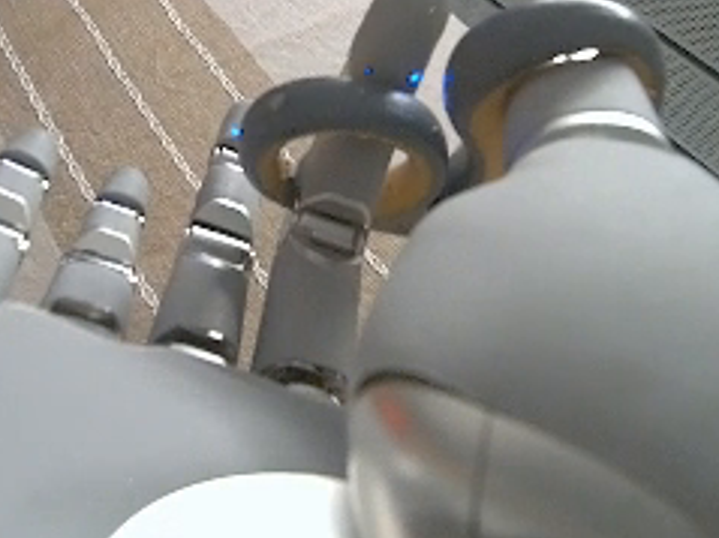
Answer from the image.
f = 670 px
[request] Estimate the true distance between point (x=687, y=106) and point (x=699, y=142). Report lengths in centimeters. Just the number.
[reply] 8.4
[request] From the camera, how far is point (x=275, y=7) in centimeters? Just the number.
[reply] 91.9
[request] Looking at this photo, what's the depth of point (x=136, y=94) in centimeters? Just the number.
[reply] 81.1
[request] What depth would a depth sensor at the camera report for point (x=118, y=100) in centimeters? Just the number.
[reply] 80.3
